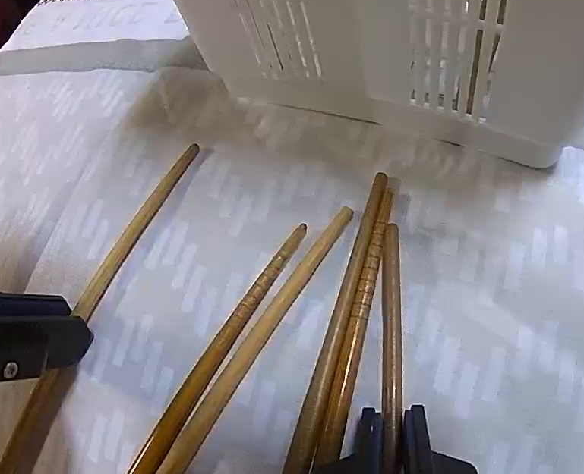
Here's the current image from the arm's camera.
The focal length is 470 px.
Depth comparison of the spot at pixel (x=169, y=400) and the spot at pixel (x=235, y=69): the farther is the spot at pixel (x=235, y=69).
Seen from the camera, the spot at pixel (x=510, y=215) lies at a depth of 0.138 metres.
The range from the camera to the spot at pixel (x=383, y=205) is 0.149 metres.
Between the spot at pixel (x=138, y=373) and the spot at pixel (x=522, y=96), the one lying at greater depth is the spot at pixel (x=138, y=373).
